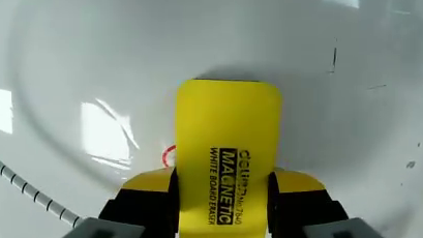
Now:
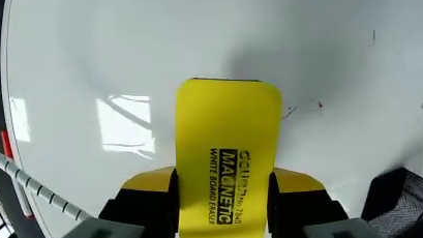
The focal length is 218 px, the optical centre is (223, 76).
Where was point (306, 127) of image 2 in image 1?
hidden
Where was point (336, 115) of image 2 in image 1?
hidden
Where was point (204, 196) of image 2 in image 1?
moved
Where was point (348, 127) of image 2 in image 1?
hidden
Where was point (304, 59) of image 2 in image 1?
hidden
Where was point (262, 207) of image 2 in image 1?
moved
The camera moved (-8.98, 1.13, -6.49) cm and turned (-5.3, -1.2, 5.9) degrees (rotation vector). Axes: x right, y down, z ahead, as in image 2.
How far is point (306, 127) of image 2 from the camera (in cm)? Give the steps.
Match in image 1: hidden, so can't triangulate
Depth by eye ~ 19.4 cm
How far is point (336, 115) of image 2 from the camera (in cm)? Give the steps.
Match in image 1: hidden, so can't triangulate
Depth by eye ~ 19.6 cm
